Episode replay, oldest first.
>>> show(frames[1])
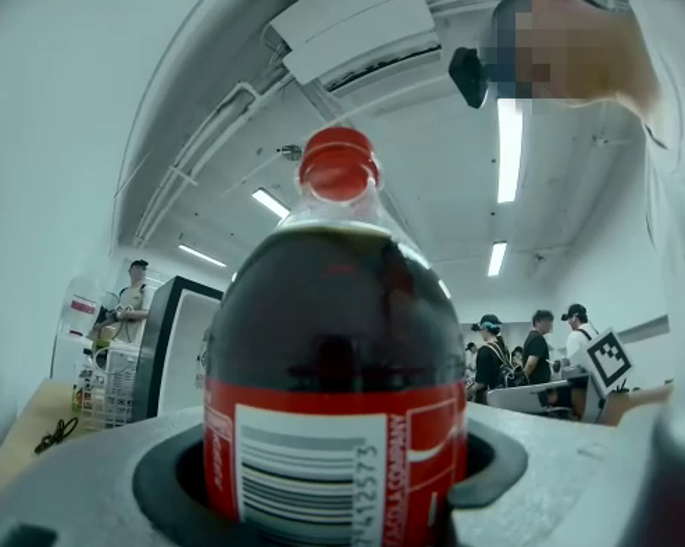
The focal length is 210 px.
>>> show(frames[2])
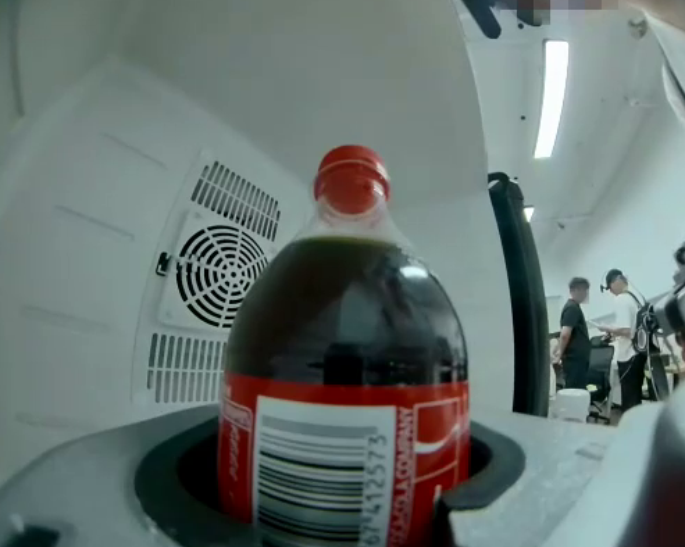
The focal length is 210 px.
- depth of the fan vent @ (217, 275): 0.15m
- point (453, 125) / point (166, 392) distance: 0.31m
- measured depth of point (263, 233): 0.19m
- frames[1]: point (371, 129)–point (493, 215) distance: 2.28m
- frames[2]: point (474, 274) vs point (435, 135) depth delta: 0.04m
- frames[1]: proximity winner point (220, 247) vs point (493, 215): Point (493, 215)
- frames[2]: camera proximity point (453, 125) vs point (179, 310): Point (179, 310)
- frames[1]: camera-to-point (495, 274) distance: 3.44m
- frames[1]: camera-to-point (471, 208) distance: 2.88m
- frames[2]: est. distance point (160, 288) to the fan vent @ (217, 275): 0.04m
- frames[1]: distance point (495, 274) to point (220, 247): 6.26m
